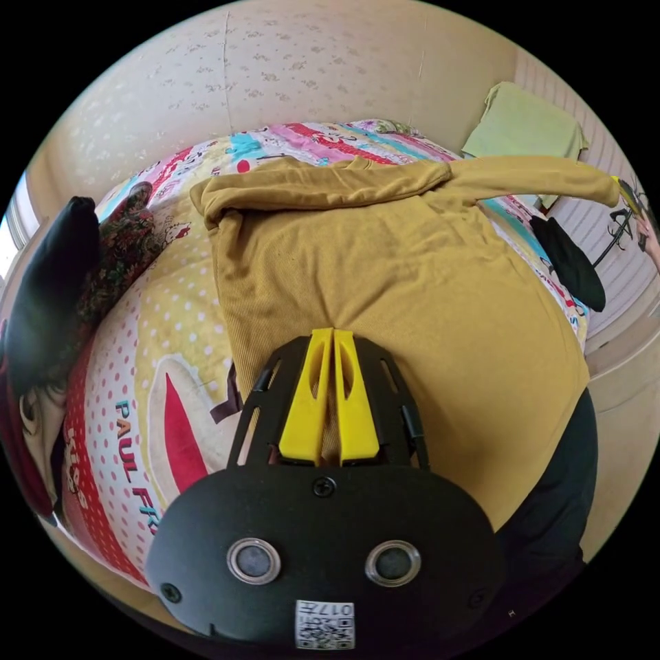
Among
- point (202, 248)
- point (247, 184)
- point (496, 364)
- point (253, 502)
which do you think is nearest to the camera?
point (253, 502)

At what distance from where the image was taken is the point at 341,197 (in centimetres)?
24.3

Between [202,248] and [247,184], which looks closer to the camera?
[202,248]

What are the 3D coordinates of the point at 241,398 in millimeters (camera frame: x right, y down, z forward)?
(-64, 44, 123)

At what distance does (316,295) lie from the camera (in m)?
0.171

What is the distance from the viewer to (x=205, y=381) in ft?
0.411

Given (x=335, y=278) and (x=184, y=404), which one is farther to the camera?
(x=335, y=278)

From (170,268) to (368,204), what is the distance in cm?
29.7

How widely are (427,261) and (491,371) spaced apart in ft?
0.474

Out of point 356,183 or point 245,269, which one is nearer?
point 245,269

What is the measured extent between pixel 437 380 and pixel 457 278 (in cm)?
13.7

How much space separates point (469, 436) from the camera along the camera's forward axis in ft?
0.381

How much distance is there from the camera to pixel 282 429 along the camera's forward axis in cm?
6.7

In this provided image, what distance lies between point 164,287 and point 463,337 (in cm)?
31.2

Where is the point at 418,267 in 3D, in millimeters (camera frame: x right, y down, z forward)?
(98, -79, 203)

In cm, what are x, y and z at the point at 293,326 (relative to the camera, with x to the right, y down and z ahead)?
(-3.1, -0.8, 14.9)

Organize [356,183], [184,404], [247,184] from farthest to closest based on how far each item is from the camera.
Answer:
[356,183] → [247,184] → [184,404]

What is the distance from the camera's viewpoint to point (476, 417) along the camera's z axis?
0.402 ft

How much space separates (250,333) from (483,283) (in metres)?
0.265

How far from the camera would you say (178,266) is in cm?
17.5

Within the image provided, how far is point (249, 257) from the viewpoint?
0.179 metres

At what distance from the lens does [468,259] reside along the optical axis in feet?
0.706

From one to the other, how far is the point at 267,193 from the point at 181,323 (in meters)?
0.184
